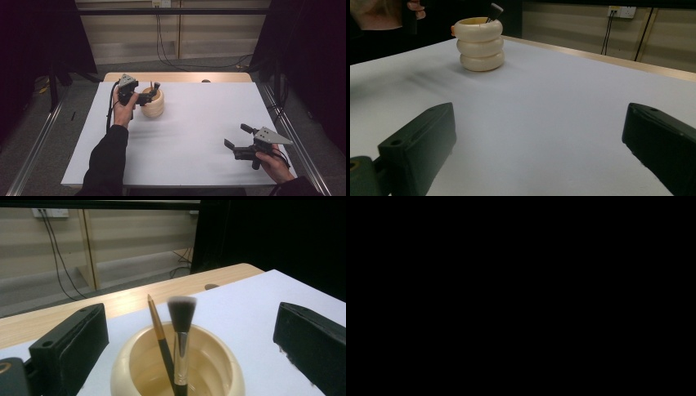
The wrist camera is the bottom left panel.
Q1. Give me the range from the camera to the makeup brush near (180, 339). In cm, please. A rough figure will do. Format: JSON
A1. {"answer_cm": 15}

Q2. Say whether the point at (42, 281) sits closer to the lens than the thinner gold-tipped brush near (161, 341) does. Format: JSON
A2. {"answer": false}

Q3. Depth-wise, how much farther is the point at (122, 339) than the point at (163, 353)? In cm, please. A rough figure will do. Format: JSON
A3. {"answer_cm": 11}

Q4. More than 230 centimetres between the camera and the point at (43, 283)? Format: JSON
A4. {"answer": false}

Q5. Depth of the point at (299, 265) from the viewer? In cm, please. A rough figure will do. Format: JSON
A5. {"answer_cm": 98}

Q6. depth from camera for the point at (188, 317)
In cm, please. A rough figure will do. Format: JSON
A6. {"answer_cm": 15}

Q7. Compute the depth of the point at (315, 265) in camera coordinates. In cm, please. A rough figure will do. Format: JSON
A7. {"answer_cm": 91}

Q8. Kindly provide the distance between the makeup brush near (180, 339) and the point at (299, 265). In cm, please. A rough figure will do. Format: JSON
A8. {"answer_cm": 111}

